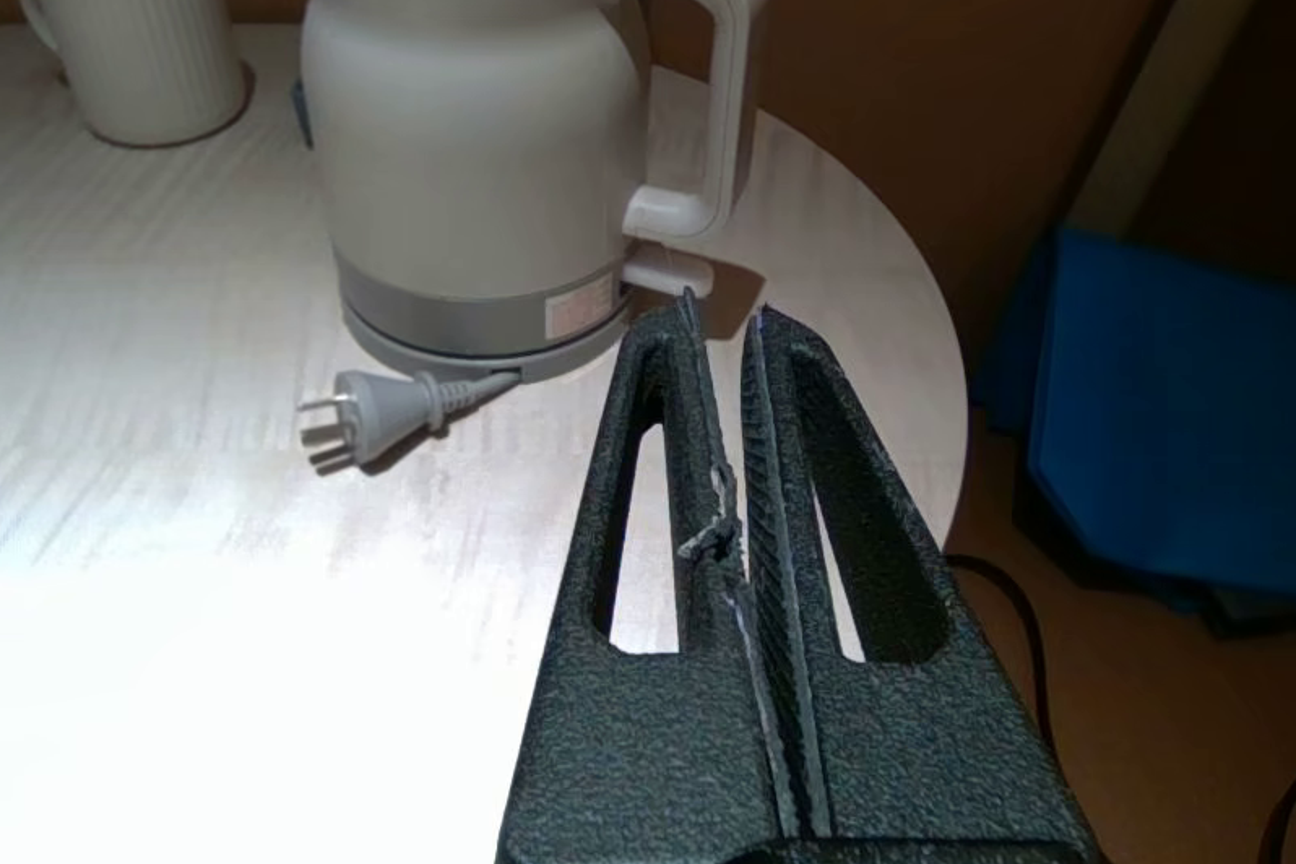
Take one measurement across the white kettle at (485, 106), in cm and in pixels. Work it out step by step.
Actual span ≈ 16.9 cm
Edges: (314, 133), (753, 66)
Span in the image = √((753 - 314)² + (133 - 66)²) = 444 px
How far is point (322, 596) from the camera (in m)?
0.373
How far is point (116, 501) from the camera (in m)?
0.404
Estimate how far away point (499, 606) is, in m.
0.370
